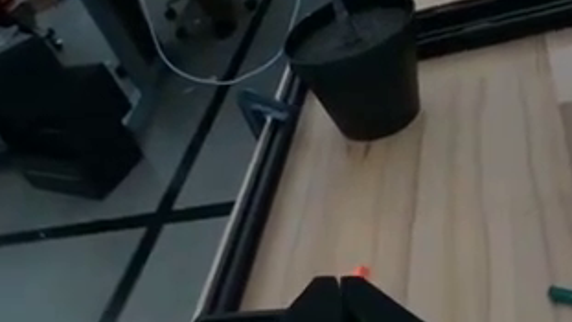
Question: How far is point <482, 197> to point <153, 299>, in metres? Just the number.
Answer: 1.5

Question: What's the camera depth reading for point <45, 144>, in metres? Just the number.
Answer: 2.4

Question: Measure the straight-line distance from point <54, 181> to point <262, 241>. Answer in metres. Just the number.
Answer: 2.2

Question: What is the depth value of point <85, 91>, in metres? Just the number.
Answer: 2.3

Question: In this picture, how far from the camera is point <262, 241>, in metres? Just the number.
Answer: 0.5

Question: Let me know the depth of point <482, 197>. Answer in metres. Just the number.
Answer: 0.4

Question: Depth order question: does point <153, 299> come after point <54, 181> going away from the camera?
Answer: no

